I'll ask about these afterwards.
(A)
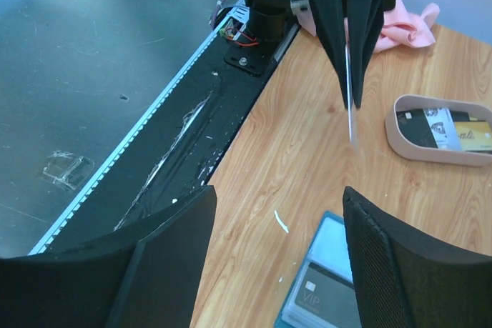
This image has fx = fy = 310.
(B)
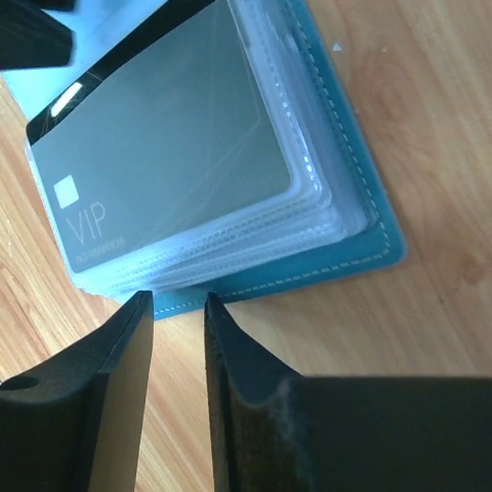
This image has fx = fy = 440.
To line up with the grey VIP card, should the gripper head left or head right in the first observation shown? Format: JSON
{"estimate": "right"}

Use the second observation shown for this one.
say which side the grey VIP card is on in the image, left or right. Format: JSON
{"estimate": "left"}

